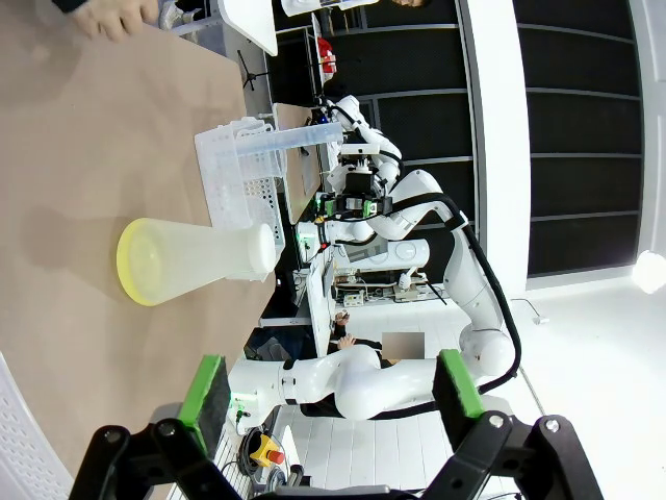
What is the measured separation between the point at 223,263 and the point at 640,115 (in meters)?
5.923

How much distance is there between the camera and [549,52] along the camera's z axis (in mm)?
3541

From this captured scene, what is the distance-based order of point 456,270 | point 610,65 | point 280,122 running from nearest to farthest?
point 456,270 < point 280,122 < point 610,65

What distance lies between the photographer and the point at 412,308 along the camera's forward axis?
195.79 inches

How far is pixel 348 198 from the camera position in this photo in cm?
69.6

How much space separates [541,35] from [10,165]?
4.993m

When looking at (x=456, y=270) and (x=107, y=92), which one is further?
(x=456, y=270)

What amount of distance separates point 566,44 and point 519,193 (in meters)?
2.068

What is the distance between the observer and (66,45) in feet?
0.882

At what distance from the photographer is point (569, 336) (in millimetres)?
3739

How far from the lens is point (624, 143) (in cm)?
392.0

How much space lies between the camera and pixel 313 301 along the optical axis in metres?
2.043

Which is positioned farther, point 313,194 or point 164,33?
point 313,194

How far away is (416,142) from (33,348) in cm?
457.1

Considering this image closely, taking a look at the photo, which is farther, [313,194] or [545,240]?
[545,240]

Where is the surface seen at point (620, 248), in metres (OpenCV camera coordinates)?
(4.460, -0.133, 4.592)

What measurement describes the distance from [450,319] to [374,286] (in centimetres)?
116.3

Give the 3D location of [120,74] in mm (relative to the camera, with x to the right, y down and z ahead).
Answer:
(-258, -223, 371)

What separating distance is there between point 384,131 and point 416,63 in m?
0.938

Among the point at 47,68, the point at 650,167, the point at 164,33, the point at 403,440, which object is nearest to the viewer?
the point at 47,68

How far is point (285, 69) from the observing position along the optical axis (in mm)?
4098

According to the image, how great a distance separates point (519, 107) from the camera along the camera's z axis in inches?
150.08

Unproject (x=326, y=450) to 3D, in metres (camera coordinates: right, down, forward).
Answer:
(-0.045, 1.660, 2.946)
